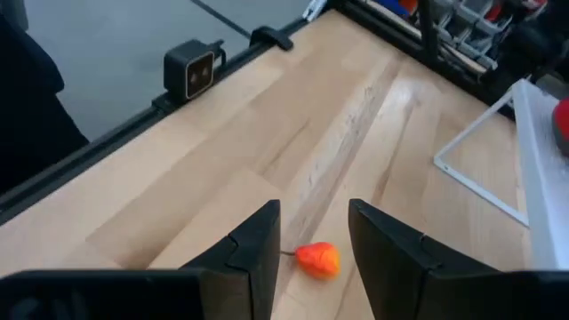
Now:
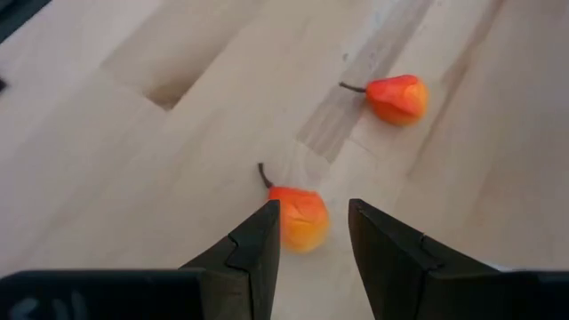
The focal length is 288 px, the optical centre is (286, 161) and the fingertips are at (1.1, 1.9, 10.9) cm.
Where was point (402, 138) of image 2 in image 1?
[326, 290]
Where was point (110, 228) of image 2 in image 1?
out of view
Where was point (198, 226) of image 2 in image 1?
out of view
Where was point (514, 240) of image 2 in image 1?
out of view
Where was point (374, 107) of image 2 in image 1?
[302, 266]
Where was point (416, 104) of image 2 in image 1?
[331, 265]
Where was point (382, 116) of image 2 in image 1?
[309, 273]
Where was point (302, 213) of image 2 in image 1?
out of view
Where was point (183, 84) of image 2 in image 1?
[152, 251]
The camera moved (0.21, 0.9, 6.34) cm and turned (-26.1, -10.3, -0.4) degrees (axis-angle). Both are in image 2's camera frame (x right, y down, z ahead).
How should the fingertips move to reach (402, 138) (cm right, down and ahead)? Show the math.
In image 1: (326, 290)
Lens distortion: small
Without the rotation = (326, 290) rotated by (26.1, 10.3, 0.4) degrees = (375, 153)
Shift in x = 375 - 402 = -27 px
Pixels from centre = 375 - 286 = 89 px
Depth = (focal length * move right - pixels from centre * move ahead) / shift = (288 * 0.21 - 89 * 6.34) / (-27) = (60.48 - 564.26) / (-27) = -503.78 / (-27) = 18.7 cm
Right of the camera = (x - centre x) * depth / focal length = (402 - 286) * 18.7 / 288 = 7.5 cm
Down from the camera = (y - centre y) * depth / focal length = (138 - 161) * 18.7 / 288 = -1.5 cm
From the fingertips = (right, down, depth) - fingertips = (7.5, -1.5, 18.7) - (1.1, 1.9, 10.9) = (6.4, -3.4, 7.8) cm
If I closed now, would that point be between the fingertips? no
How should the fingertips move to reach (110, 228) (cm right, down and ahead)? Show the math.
In image 1: out of view, so can't triangulate
Depth by eye ≈ 14.2 cm
Right of the camera = (x - centre x) * depth / focal length = (110 - 286) * 14.2 / 288 = -8.7 cm
Down from the camera = (y - centre y) * depth / focal length = (228 - 161) * 14.2 / 288 = 3.3 cm
From the fingertips = (right, down, depth) - fingertips = (-8.7, 3.3, 14.2) - (1.1, 1.9, 10.9) = (-9.8, 1.4, 3.3) cm
If I closed now, would that point be between the fingertips? no
